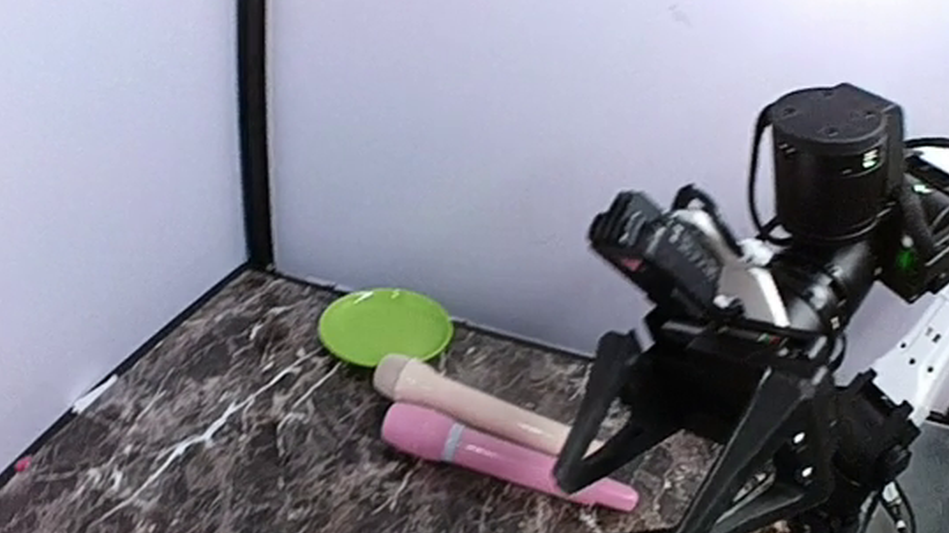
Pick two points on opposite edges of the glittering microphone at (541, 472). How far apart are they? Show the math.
Physical span ≈ 23.6 cm
Edges: (384, 420), (635, 503)
Apparent span = √((635 - 384)² + (503 - 420)²) = 264 px
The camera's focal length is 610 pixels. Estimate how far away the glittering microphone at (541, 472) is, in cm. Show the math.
Depth = focal length × physical span / apparent span = 610 × 23.6 / 264 = 54.5 cm
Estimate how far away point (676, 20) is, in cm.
54.2
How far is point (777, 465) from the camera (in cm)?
22.4
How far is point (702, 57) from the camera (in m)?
0.552
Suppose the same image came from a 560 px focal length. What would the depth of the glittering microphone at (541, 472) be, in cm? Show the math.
Depth = focal length × physical span / apparent span = 560 × 23.6 / 264 = 50.1 cm
